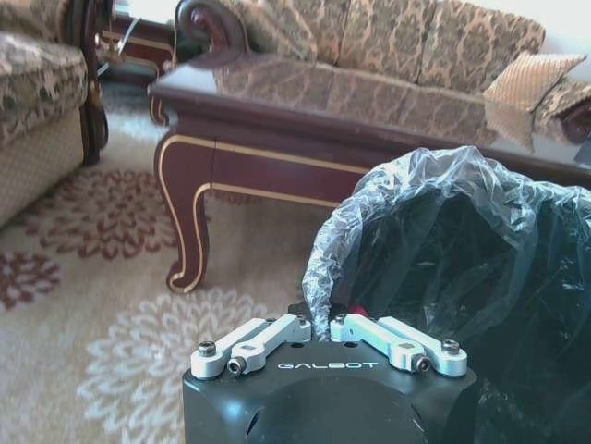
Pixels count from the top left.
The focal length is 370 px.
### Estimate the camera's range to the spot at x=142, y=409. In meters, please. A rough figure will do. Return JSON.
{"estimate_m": 0.7}

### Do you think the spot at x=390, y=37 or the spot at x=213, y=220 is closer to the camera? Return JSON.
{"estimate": "spot at x=213, y=220"}

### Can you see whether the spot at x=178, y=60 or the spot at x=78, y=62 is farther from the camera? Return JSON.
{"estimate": "spot at x=178, y=60"}

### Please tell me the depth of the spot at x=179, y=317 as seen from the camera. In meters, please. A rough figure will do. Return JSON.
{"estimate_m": 0.9}

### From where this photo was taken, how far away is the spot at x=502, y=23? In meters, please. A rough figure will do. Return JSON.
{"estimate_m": 2.3}

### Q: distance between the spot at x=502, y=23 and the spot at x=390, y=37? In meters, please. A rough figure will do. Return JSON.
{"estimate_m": 0.7}

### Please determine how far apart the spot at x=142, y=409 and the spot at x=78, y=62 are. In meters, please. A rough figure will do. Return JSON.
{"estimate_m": 1.0}

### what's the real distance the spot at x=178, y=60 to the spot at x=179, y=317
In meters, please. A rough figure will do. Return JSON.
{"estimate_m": 1.4}

